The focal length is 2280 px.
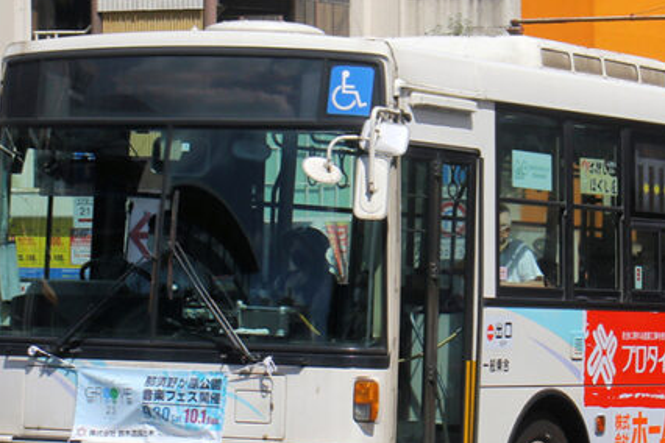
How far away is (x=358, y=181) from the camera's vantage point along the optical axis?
11.2 metres

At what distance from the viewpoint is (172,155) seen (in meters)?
11.7

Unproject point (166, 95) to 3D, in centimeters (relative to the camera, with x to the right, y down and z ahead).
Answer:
(-85, -65, 1183)

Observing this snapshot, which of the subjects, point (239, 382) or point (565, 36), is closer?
point (239, 382)

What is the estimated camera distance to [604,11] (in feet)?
191

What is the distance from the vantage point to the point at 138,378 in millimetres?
11615

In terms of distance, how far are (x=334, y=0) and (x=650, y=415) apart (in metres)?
38.9

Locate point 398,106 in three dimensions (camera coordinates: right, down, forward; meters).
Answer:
(0.33, -0.58, 11.49)

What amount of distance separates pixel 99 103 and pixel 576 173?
2.83 m

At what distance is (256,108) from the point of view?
11.6 m

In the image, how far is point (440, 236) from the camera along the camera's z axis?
39.2ft

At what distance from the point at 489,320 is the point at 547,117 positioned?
1.30 meters

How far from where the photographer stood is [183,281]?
11567mm

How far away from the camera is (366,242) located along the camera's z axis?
11.3 metres

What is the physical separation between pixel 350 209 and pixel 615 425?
2.90 meters

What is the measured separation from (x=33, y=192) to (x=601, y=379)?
3.49 meters

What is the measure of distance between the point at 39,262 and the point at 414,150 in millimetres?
2055

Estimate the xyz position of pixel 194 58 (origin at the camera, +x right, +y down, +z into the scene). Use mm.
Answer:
(-711, -841, 11840)

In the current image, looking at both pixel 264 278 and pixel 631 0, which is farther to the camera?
pixel 631 0

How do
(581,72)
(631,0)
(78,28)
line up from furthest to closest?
(631,0)
(78,28)
(581,72)

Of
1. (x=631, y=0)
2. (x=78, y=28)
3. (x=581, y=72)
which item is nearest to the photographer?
(x=581, y=72)

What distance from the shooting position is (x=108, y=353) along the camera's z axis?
1176 cm

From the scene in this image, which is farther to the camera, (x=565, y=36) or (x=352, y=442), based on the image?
(x=565, y=36)
